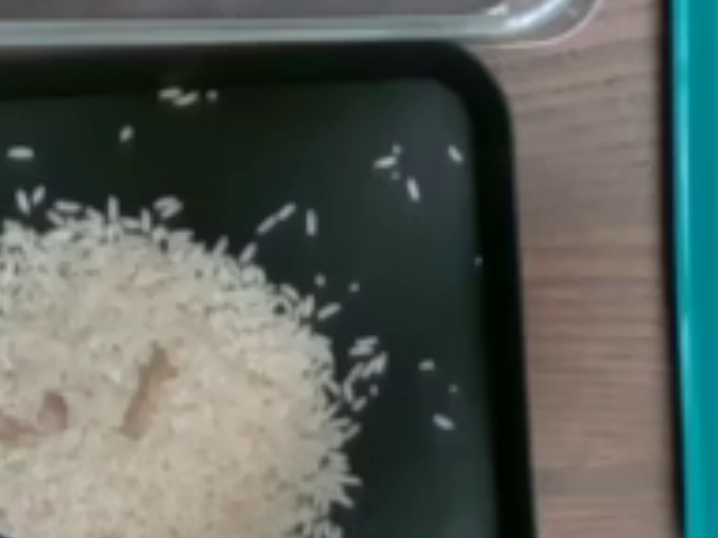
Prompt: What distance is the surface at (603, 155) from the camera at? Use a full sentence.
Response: The surface at (603, 155) is at a depth of 36cm.

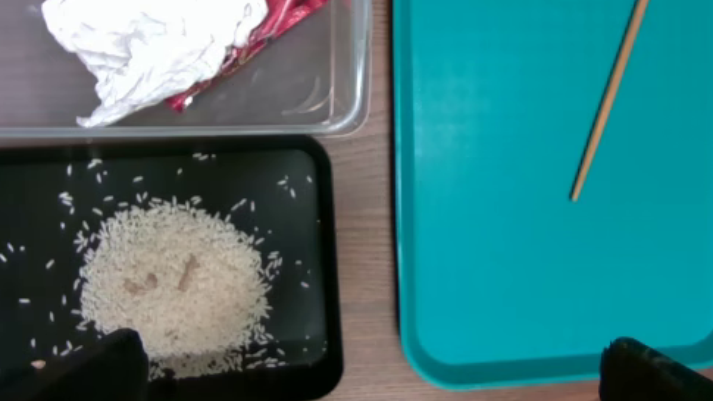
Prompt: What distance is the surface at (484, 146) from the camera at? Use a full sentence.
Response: The surface at (484, 146) is at a depth of 37cm.

